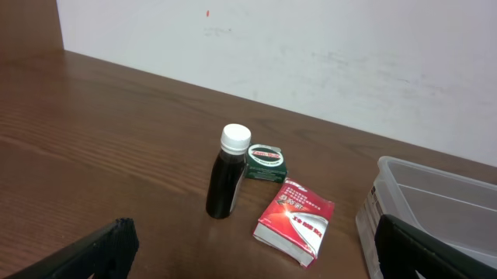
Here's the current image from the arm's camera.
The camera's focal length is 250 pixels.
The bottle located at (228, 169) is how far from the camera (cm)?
26 cm from the camera.
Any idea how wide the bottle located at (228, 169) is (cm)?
Close to 4 cm.
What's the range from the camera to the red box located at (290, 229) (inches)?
About 11 in from the camera.
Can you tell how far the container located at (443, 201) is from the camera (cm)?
It's roughly 33 cm from the lens.
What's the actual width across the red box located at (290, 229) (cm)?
Best guess: 7 cm.
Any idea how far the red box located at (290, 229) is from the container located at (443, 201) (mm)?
Roughly 220 mm.
